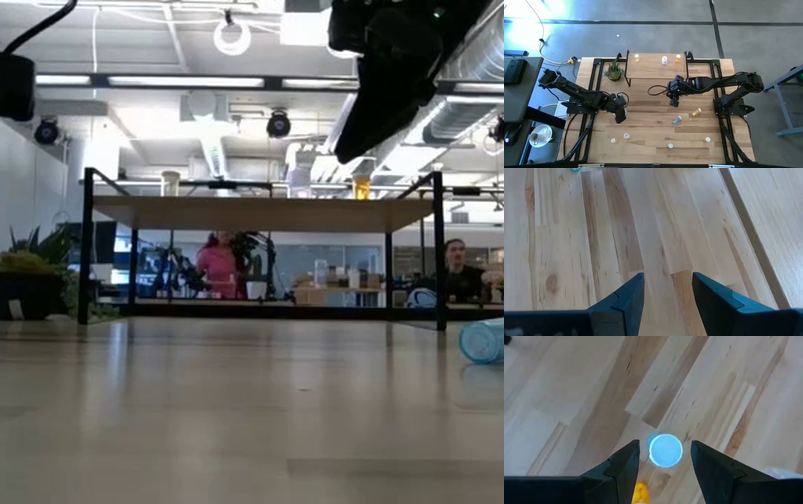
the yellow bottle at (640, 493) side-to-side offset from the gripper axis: left 0.027 m
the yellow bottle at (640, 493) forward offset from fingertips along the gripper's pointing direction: 0.037 m
